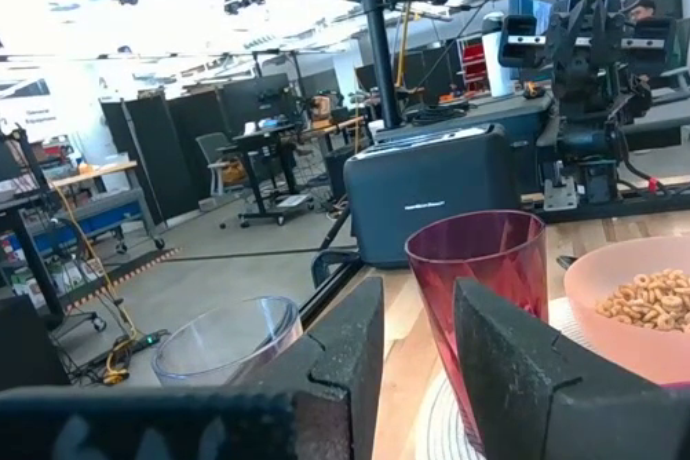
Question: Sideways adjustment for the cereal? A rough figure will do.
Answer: right: 253 millimetres

